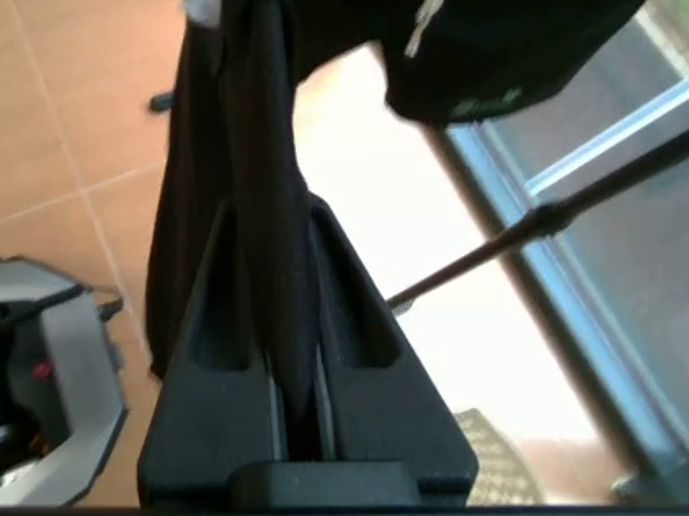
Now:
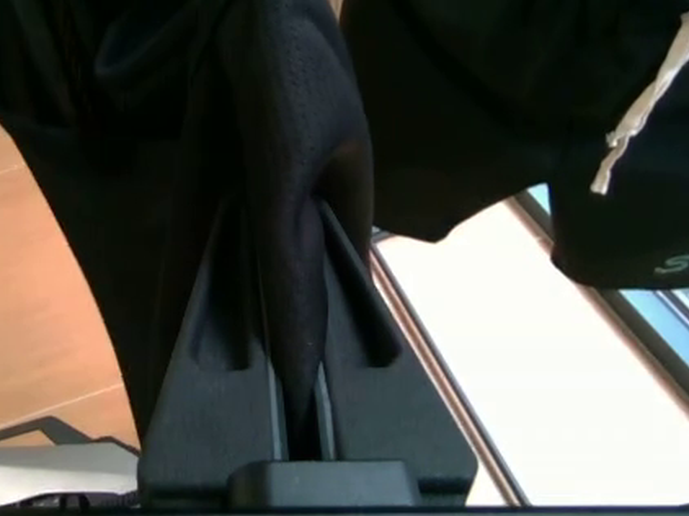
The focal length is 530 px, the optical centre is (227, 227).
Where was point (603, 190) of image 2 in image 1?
[412, 54]
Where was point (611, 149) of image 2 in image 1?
[418, 23]
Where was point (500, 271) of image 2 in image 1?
[357, 107]
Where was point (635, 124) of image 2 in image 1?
[434, 5]
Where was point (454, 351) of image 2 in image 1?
[314, 175]
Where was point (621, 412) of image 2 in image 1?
[431, 218]
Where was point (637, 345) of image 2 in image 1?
[451, 168]
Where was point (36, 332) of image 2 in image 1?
out of view
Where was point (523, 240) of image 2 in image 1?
[378, 80]
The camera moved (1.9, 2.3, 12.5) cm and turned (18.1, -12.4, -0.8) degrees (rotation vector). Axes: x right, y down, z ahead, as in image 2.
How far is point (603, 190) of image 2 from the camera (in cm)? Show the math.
Same point in image 1: (412, 54)
Lens distortion: too large to triangulate
Estimated depth ≈ 44.6 cm
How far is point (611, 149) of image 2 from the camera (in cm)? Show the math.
Same point in image 1: (418, 23)
Lens distortion: too large to triangulate
Estimated depth ≈ 41.9 cm
